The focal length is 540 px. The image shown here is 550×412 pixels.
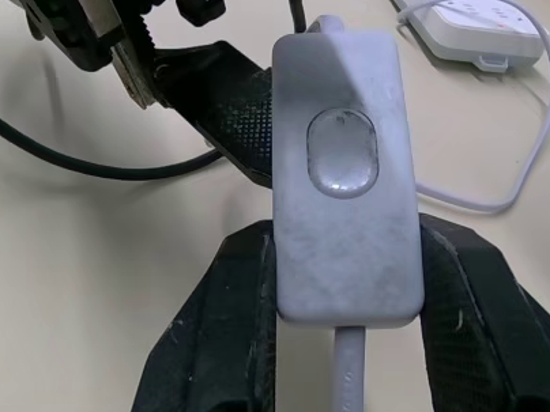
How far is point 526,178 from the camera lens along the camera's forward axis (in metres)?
0.305

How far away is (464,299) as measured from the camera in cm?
7.0

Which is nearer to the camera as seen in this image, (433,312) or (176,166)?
(433,312)

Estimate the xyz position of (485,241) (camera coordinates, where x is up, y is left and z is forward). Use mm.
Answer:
(-5, -31, 78)

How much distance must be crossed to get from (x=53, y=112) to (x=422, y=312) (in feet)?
0.751

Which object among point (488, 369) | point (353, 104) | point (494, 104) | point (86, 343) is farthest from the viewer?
point (494, 104)

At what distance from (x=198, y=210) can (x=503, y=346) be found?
185 millimetres

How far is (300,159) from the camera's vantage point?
0.092 m

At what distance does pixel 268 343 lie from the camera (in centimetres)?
6.9

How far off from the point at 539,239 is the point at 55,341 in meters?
0.231

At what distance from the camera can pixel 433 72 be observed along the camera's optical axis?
368 mm

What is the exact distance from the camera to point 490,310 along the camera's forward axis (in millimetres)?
67

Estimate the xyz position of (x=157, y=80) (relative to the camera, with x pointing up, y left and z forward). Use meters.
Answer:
(0.036, 0.034, 0.155)

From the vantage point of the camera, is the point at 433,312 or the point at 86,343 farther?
the point at 86,343

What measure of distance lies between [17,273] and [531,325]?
7.33 inches

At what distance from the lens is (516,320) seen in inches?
2.60

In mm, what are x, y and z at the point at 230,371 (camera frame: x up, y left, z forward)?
(-19, 5, 63)

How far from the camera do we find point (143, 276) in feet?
0.687

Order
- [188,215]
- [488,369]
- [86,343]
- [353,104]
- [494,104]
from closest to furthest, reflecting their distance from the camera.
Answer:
[488,369] < [353,104] < [86,343] < [188,215] < [494,104]

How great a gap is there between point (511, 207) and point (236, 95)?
7.65 inches

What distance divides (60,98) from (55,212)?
76 millimetres

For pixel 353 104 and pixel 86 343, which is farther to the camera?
pixel 86 343

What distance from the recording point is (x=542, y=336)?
0.064m
